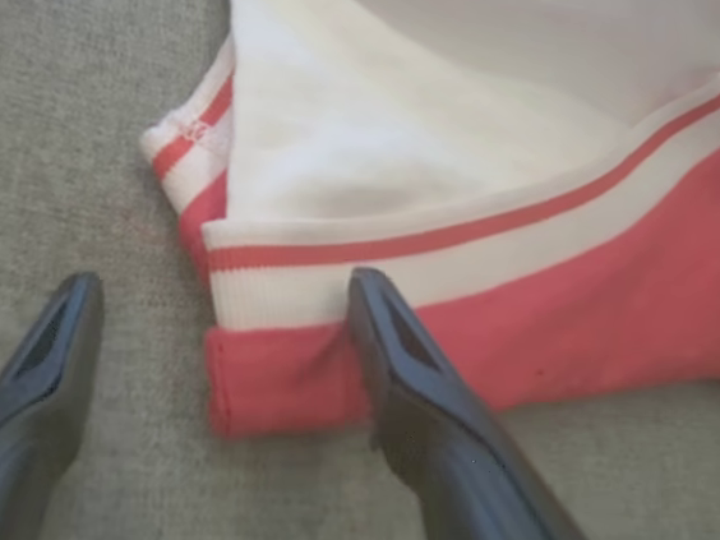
What's the z-distance of pixel (518, 257) from the camera?
a) 0.245 meters b) 0.434 meters c) 0.139 meters
c
How far is pixel (636, 88) located from pixel (409, 133)?
a) 0.072 meters b) 0.121 meters
a
What is the direct line distance between pixel (462, 8) and pixel (10, 100)?
a) 0.174 meters b) 0.104 meters
b
i need the depth for pixel (681, 292)
a) 0.164 meters b) 0.268 meters c) 0.438 meters d) 0.100 meters
a
I want to know how far pixel (10, 100) is from the camera.
a) 0.097 meters b) 0.011 meters c) 0.022 meters d) 0.047 meters
a
